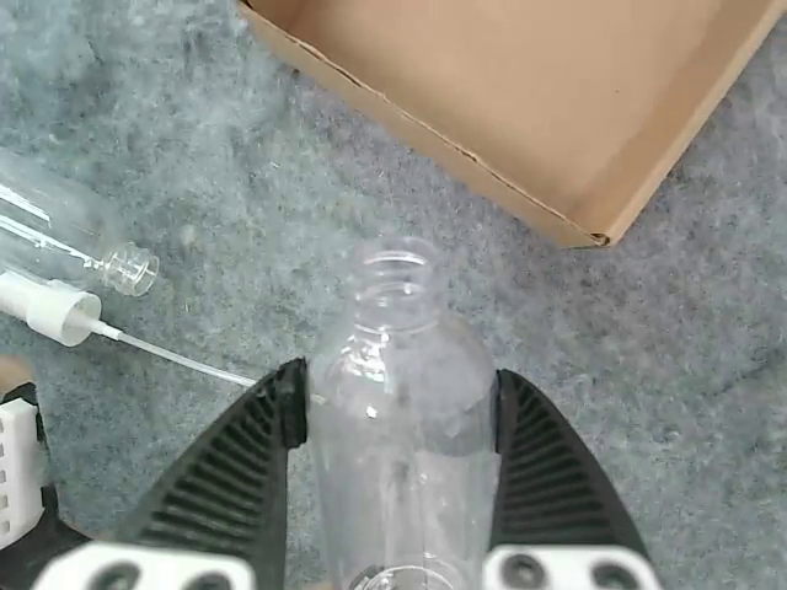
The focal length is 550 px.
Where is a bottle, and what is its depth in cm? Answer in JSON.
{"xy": [400, 377], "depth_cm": 12.7}
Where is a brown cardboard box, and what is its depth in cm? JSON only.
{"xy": [561, 105], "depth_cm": 23.2}
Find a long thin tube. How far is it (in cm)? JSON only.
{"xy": [124, 337], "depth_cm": 23.8}
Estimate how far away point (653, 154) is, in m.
0.19
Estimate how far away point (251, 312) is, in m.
0.24
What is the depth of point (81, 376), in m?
0.24
